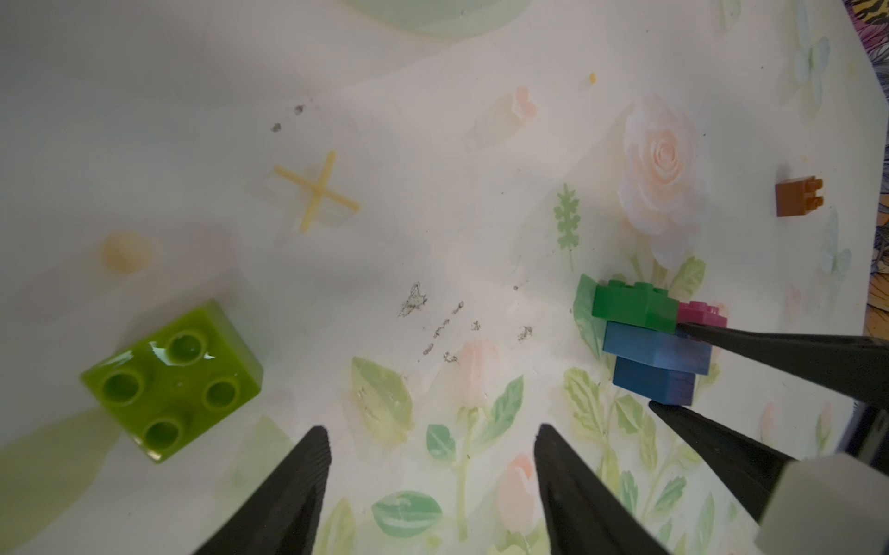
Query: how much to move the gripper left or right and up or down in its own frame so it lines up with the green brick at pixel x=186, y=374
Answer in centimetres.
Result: Left: 7.3 cm and up: 2.1 cm
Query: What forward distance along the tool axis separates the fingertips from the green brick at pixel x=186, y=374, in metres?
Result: About 0.006 m
